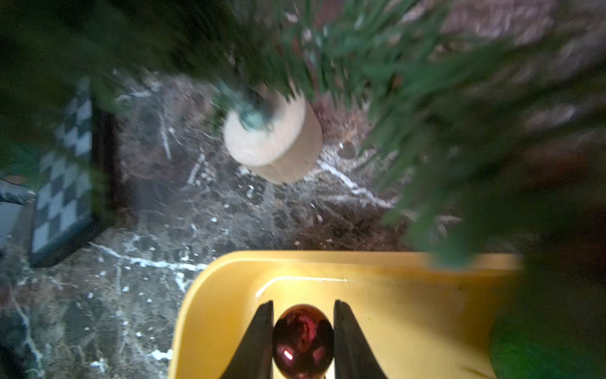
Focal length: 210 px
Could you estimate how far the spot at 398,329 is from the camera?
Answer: In this image, the depth of the spot at 398,329 is roughly 0.140 m.
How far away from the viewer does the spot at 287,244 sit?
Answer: The photo places the spot at 287,244 at a depth of 0.191 m.
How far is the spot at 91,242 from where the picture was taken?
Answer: The z-distance from the camera to the spot at 91,242 is 0.297 m.
